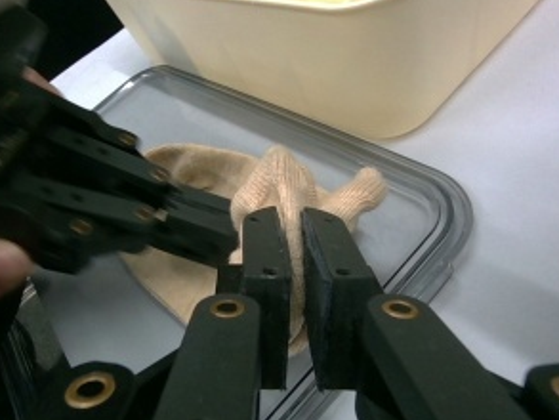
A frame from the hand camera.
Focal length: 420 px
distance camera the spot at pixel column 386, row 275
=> 164 mm
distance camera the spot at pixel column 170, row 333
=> 181 mm
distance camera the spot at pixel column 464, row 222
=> 166 mm
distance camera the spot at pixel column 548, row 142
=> 180 mm
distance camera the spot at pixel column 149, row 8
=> 274 mm
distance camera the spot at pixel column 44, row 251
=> 133 mm
